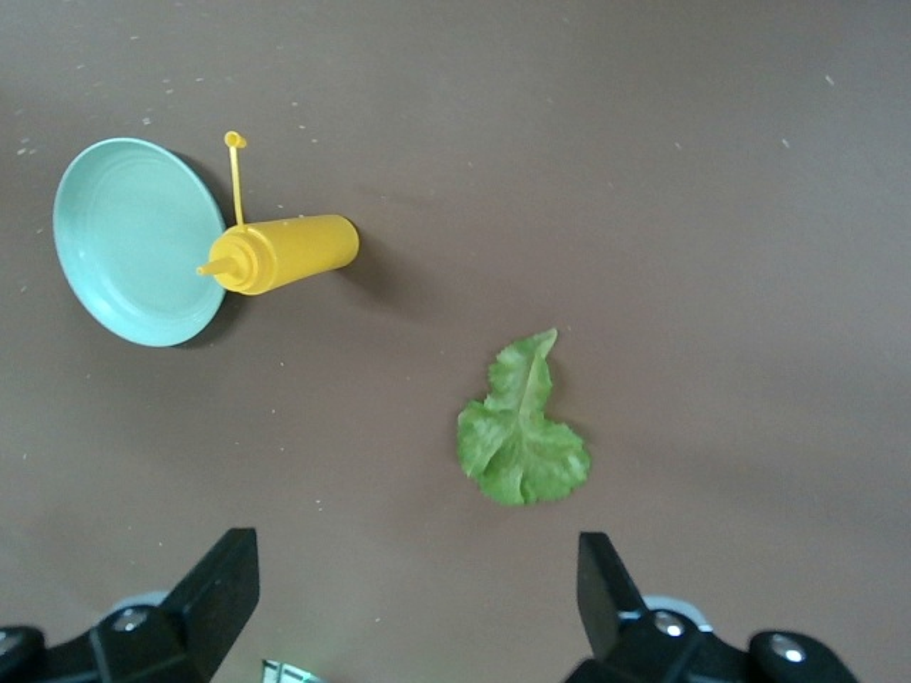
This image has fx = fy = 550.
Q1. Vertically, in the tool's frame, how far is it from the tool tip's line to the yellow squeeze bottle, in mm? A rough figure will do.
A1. up 93

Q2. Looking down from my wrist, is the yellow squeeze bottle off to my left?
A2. yes

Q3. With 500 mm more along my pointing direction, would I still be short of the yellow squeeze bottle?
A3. no

